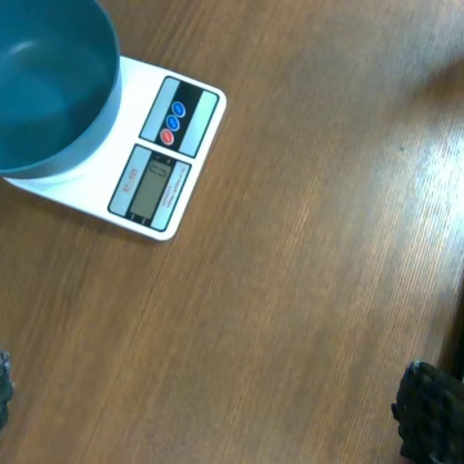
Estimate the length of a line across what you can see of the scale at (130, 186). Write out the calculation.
Physical size ≈ 15.3 cm
Edge pixels: (89, 213), (146, 64)
Size in the image = √((146 - 89)² + (213 - 64)²) = 160 px
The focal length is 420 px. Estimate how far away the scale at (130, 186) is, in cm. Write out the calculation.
Distance = focal length × physical size / size in the image = 420 × 15.3 / 160 = 40.2 cm
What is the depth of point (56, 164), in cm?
31.3
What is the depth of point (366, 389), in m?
0.344
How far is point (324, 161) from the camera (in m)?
0.389
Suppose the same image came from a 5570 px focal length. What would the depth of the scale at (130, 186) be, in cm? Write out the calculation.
Distance = focal length × physical size / size in the image = 5570 × 15.3 / 160 = 532.6 cm
